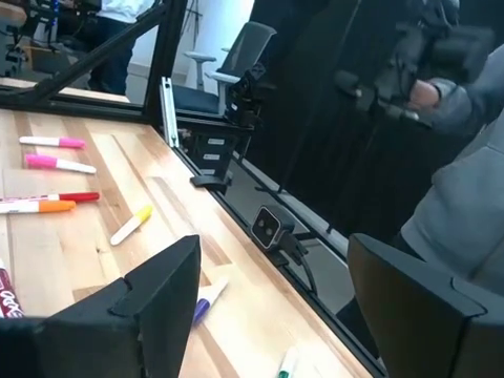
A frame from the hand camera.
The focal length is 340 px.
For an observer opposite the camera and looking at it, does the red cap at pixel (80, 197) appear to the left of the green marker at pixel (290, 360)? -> no
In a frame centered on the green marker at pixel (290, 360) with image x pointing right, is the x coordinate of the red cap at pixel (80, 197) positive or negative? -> negative
